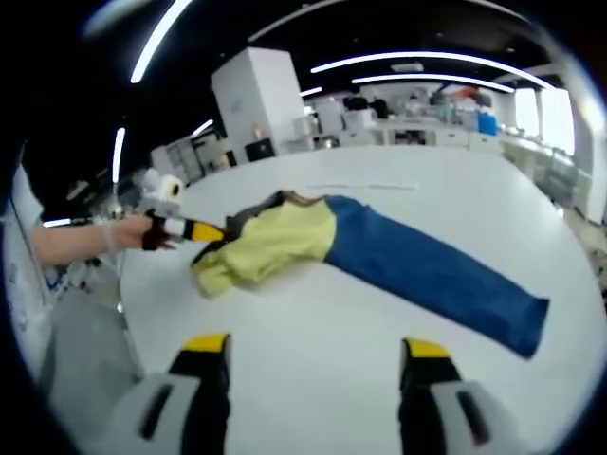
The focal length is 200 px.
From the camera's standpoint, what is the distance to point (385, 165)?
601 millimetres

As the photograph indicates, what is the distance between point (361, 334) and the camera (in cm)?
17.6

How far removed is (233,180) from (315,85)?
19.494 ft

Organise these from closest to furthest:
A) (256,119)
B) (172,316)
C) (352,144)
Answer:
(172,316), (352,144), (256,119)

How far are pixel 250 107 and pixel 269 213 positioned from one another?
9.276 feet

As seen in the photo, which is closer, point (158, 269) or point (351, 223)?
point (351, 223)

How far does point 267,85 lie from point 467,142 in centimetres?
273.8

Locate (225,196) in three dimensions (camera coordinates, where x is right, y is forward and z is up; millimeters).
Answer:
(-352, 741, 195)

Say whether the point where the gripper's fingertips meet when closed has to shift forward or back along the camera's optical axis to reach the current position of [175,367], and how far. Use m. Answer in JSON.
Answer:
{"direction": "back", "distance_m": 0.067}

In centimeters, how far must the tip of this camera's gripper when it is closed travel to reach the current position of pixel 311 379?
7.0

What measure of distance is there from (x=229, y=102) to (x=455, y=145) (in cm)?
322.5

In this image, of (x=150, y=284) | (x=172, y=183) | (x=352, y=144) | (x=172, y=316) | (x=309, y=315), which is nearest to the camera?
(x=309, y=315)

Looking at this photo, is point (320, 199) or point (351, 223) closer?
point (351, 223)

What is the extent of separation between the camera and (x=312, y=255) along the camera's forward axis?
28.0cm

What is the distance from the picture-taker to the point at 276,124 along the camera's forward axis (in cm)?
251.1

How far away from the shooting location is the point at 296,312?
0.22 m

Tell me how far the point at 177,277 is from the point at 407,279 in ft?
1.33

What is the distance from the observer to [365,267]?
0.24 m

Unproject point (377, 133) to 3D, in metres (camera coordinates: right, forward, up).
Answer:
(0.894, 2.305, 1.523)

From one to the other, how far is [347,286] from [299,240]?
100 mm

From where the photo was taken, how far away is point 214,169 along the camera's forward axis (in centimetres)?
522.8

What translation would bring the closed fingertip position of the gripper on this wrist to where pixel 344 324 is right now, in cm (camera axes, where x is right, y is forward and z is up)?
(2.3, 6.3, -2.7)

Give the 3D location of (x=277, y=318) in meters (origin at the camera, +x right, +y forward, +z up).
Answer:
(-0.039, 0.216, -0.085)

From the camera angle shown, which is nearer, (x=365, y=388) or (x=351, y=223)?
(x=365, y=388)

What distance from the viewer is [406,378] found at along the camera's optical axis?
0.239ft

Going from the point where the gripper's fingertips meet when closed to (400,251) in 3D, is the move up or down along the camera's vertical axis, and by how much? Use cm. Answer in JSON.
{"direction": "up", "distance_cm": 4.6}

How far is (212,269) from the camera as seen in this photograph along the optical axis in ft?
0.93
